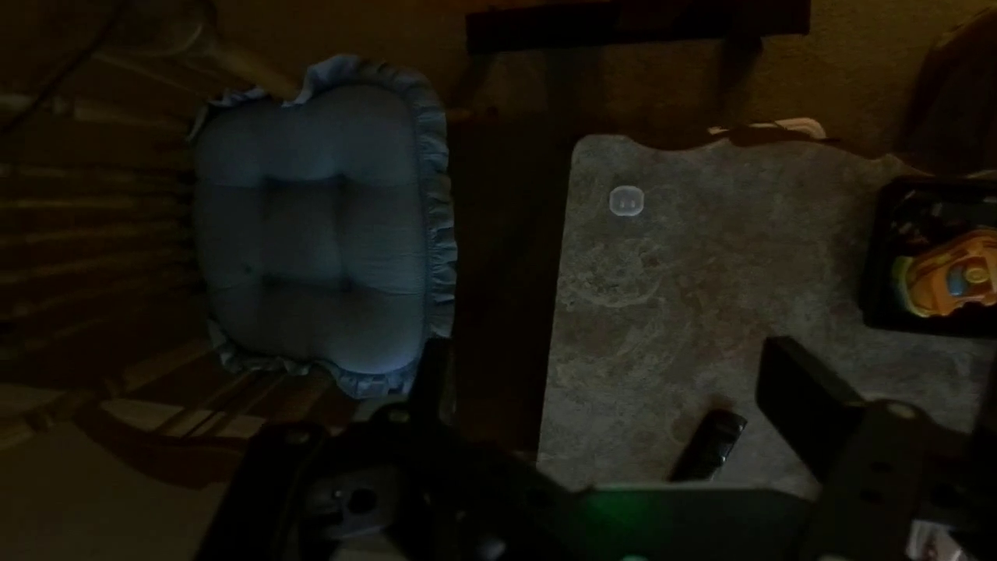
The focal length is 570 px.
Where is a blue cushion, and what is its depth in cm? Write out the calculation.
Location: (311, 227)
Edge pixels: (310, 66), (337, 384)
Apparent size = sqrt((337 - 310)**2 + (384 - 66)**2) = 319 px
Real size ~ 46.9 cm
Depth = focal length * real size / apparent size = 570 * 46.9 / 319 = 83.8 cm
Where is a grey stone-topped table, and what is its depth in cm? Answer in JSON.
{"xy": [685, 257], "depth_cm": 68.5}
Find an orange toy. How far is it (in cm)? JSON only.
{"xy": [954, 273], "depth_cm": 59.9}
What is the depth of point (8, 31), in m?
0.66
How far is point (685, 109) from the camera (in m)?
1.20
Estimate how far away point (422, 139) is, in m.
0.80
